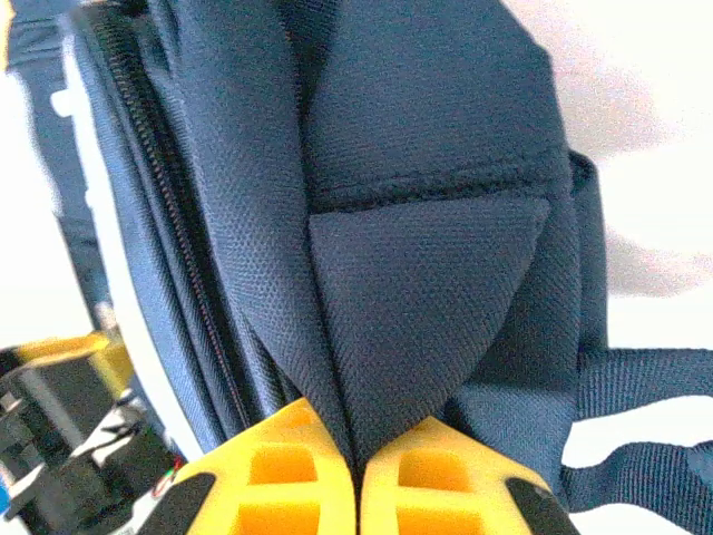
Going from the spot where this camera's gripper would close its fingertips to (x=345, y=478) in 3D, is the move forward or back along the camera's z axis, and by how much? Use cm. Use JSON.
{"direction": "back", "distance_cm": 3.1}

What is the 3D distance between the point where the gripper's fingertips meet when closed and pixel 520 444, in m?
0.036

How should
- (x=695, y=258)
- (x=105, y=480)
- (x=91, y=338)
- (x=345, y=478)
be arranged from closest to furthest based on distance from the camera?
(x=345, y=478) → (x=695, y=258) → (x=91, y=338) → (x=105, y=480)

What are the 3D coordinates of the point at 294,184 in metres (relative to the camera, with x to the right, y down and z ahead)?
(-0.010, -0.015, 0.078)

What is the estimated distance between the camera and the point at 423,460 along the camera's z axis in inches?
2.79

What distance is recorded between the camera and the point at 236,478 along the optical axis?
0.203 feet

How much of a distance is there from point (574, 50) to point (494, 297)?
0.125 m

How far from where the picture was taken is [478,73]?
8.3cm

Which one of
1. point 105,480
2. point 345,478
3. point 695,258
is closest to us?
point 345,478

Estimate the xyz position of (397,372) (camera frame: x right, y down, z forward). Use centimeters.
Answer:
(0.7, 1.8, 7.3)

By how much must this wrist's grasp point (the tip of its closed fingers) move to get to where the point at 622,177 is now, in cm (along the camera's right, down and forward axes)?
(9.8, -6.7, 6.6)

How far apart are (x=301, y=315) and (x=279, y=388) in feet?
0.099

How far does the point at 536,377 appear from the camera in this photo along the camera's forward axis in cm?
9.3

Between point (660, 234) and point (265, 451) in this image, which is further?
point (660, 234)

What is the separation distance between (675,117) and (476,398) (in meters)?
0.123

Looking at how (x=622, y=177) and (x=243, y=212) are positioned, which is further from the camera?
(x=622, y=177)

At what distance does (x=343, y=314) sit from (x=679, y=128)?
0.141 meters

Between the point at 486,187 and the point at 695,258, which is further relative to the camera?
the point at 695,258

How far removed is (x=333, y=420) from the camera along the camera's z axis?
0.239 feet

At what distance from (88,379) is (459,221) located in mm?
285

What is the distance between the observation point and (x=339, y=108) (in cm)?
8.5

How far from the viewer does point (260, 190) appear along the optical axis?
7.4 centimetres

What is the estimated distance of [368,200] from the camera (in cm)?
8.2

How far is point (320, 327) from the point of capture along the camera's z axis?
75mm

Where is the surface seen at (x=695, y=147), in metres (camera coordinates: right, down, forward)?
(0.114, -0.039, 0.143)

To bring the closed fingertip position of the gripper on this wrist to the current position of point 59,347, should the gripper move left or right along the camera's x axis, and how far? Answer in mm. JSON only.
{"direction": "left", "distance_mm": 242}

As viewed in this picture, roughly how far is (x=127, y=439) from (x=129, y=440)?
38 millimetres
